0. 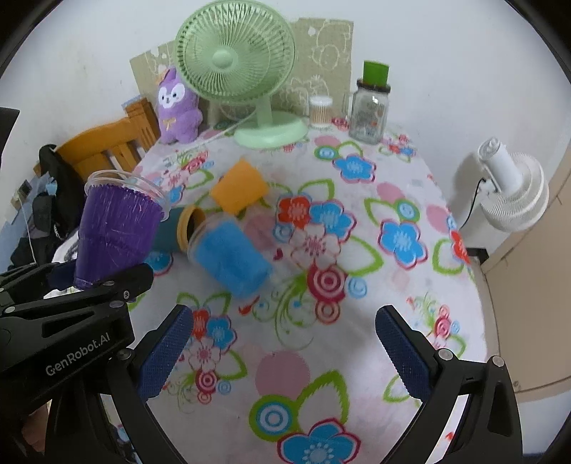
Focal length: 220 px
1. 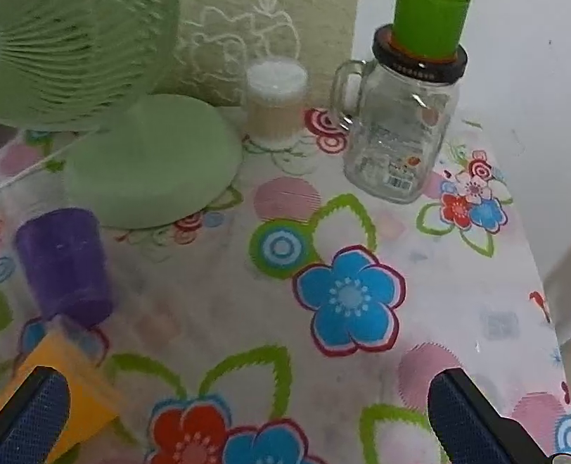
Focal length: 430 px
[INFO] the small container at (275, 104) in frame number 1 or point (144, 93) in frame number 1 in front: point (144, 93) in frame number 1
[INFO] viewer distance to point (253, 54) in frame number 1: 0.426 m
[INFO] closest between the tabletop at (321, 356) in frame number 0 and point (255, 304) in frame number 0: the tabletop at (321, 356) in frame number 0
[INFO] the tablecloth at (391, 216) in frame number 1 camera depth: 0.377 m
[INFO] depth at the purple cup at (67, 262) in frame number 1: 0.269 m
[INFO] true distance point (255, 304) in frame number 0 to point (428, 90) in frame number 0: 0.672 m
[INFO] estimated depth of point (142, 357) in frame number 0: 0.063 m
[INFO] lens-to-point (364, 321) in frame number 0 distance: 0.234 m
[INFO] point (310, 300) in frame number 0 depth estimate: 0.254 m
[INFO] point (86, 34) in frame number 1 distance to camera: 0.180 m
